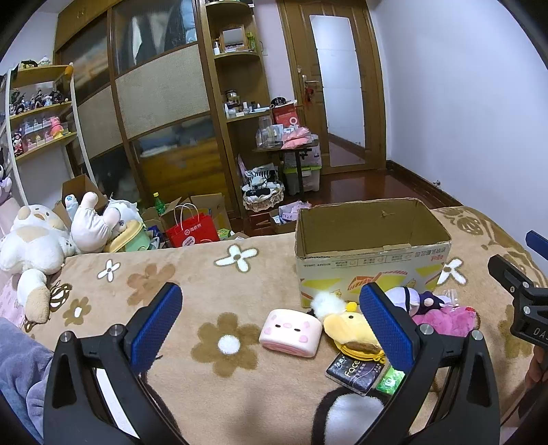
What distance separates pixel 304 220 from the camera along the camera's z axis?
396 millimetres

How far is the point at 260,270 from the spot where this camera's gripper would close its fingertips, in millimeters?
291

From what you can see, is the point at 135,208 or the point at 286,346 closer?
the point at 286,346

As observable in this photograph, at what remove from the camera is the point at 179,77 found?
3.216ft

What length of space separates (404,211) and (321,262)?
225 millimetres

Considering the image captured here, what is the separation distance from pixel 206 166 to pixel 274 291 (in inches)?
47.79

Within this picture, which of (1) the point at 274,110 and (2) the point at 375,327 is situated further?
(1) the point at 274,110

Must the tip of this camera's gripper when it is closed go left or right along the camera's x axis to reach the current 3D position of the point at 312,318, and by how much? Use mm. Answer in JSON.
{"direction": "right", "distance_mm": 54}

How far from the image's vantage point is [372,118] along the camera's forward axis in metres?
1.729

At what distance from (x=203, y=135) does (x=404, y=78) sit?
1.771m

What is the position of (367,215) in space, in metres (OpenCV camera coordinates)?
(0.181, -0.016, 0.370)

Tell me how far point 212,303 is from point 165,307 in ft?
0.994

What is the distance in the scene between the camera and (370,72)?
148.3cm

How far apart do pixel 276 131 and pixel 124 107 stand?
3.513ft

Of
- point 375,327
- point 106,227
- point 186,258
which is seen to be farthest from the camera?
point 106,227

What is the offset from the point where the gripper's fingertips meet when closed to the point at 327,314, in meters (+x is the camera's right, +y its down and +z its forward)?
(0.076, 0.087, 0.127)

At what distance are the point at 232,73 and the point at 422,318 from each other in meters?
1.623

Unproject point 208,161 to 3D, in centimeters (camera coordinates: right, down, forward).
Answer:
(-42.5, -42.0, 135.1)

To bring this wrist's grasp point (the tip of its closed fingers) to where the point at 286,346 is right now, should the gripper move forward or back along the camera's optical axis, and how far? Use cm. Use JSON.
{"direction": "forward", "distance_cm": 10.3}

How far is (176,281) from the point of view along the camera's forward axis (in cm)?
42.2

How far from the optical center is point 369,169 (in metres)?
2.033

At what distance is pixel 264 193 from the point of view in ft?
4.318

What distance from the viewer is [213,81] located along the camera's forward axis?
40.06 inches

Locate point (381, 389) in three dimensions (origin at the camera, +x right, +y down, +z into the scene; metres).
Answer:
(0.129, 0.194, 0.163)

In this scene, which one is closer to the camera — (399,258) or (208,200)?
(399,258)

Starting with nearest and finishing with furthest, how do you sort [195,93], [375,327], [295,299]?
[375,327], [295,299], [195,93]

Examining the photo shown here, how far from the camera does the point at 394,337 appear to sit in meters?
0.065
